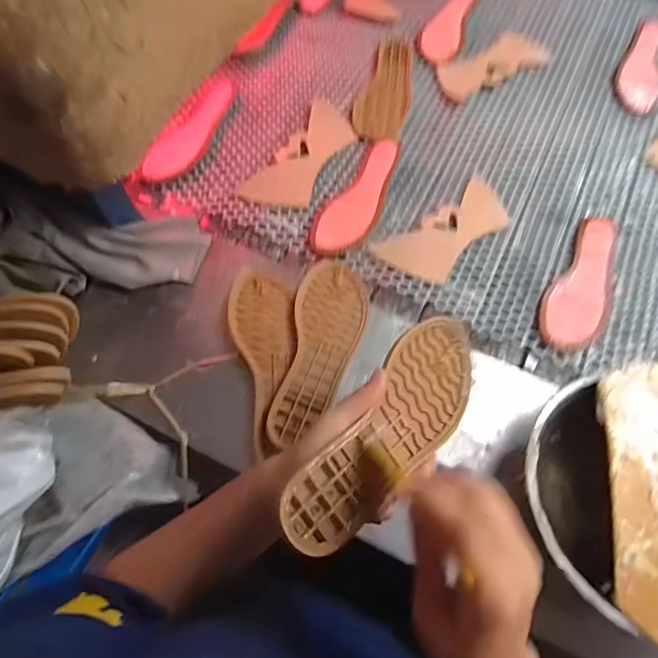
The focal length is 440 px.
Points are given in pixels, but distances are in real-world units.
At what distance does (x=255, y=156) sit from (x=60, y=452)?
46.7 centimetres

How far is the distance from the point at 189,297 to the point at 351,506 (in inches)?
13.15

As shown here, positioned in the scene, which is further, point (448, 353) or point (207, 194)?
point (207, 194)

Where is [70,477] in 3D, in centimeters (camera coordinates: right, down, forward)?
(-24.6, 14.1, 42.2)

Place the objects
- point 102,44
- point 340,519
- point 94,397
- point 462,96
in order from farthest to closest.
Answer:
1. point 462,96
2. point 94,397
3. point 102,44
4. point 340,519

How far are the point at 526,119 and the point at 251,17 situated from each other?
44.4 centimetres

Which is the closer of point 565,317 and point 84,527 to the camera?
point 84,527

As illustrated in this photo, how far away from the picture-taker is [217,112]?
0.711 meters

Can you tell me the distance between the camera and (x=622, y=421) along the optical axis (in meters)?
0.403

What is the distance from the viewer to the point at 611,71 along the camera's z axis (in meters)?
0.746

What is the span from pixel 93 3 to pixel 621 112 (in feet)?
2.481

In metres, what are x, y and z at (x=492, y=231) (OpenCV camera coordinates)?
(0.227, -0.135, 0.612)

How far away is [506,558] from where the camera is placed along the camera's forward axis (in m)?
0.232

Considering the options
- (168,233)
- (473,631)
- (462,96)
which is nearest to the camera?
(473,631)

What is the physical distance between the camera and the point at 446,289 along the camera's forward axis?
0.567m

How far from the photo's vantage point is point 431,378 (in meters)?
0.380

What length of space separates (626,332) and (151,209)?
25.46 inches

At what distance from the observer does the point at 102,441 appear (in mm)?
440

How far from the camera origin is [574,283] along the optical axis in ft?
1.883

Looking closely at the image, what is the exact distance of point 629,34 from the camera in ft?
2.542

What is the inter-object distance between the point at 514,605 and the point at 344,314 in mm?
342

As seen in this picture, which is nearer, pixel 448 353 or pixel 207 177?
pixel 448 353

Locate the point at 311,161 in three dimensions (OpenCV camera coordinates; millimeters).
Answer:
(-25, -246, 651)
